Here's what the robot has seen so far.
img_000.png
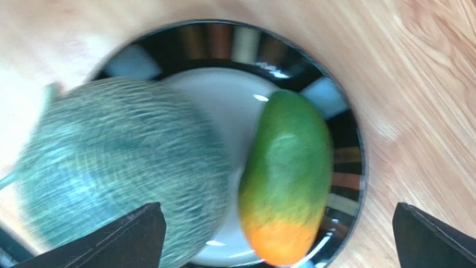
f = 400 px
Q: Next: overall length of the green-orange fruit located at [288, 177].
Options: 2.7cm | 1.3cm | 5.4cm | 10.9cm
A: 10.9cm
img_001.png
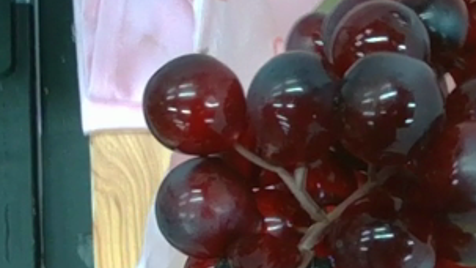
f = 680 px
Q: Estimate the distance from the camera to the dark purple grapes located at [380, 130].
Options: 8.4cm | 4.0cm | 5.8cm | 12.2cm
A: 12.2cm
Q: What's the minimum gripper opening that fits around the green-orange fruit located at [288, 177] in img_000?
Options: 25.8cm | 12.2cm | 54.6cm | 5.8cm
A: 5.8cm
